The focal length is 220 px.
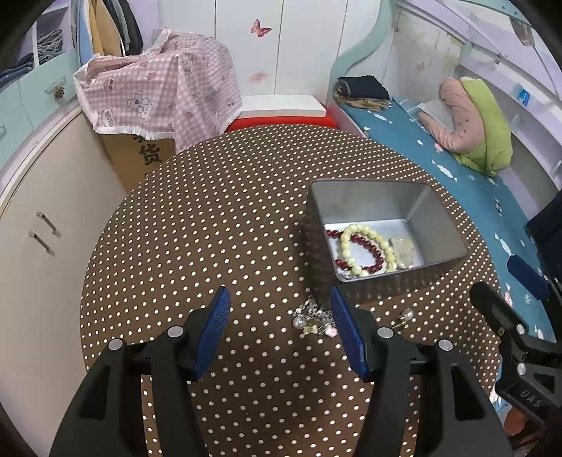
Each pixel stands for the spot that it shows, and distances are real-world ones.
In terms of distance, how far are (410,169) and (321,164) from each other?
0.555 ft

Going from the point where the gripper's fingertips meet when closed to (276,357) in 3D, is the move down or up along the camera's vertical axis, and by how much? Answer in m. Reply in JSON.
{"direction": "down", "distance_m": 0.066}

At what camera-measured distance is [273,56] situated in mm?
1048

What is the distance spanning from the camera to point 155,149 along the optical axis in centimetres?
75.0

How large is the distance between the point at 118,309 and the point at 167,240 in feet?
0.316

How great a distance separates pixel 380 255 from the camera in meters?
0.216

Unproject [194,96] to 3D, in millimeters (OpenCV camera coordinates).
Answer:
(-319, -510, 629)

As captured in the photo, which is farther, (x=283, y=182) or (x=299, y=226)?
(x=283, y=182)

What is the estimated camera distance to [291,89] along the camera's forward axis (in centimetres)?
127.8

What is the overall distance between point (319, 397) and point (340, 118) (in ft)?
4.766

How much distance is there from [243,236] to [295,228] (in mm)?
58

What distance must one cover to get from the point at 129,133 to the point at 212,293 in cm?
80.1

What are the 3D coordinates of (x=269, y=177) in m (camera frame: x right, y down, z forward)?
(-0.017, -0.078, 0.283)

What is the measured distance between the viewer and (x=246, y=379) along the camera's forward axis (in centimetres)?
14.8

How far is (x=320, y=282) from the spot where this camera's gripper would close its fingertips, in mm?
53

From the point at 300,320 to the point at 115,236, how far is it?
0.242 meters

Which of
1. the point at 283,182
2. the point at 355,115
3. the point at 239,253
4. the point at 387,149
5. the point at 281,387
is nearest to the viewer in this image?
the point at 281,387

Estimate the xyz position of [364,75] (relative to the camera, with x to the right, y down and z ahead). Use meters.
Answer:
(0.596, -1.164, 1.176)

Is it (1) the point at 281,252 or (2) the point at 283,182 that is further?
(2) the point at 283,182

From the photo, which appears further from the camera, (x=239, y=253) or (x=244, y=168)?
(x=244, y=168)

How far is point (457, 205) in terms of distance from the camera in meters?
0.283

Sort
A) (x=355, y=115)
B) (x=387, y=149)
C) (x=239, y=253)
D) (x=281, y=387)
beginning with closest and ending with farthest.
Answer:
(x=281, y=387)
(x=239, y=253)
(x=387, y=149)
(x=355, y=115)

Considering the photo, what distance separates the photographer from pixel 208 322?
8.4 cm

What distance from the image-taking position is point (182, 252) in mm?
212

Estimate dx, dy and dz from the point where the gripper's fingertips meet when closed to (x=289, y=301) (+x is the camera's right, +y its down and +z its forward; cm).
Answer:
(0.7, 2.5, 6.0)

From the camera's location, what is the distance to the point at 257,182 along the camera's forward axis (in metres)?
0.277

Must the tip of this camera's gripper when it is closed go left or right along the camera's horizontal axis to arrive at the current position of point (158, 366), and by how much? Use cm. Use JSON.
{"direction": "left", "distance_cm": 4.0}
